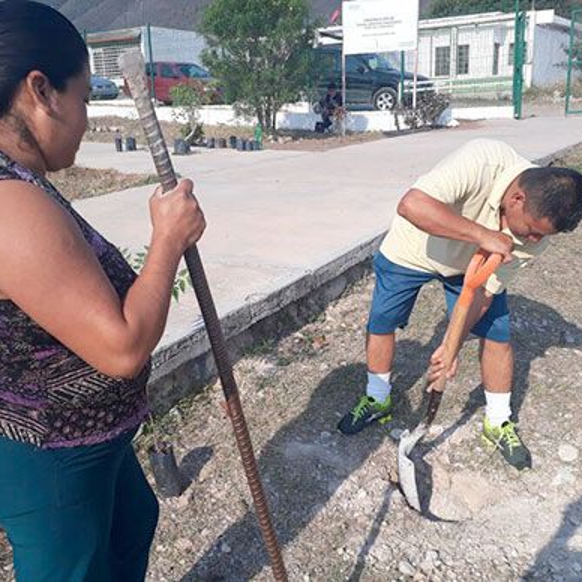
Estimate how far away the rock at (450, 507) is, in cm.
266.2
